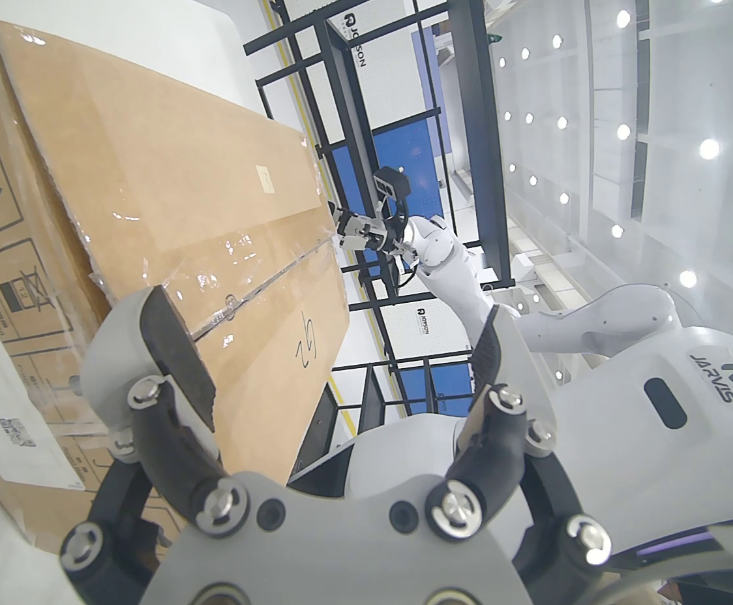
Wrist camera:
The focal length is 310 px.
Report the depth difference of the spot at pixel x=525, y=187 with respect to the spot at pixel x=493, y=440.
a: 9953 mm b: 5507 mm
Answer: b
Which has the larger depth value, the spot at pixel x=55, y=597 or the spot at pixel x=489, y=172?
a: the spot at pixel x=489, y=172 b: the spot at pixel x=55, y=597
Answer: a
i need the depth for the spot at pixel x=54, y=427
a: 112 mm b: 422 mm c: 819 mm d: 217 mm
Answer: a
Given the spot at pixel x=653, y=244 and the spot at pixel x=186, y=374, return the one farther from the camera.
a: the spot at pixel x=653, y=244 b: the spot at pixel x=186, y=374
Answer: a
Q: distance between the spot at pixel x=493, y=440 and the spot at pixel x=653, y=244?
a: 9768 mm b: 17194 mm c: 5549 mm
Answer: c
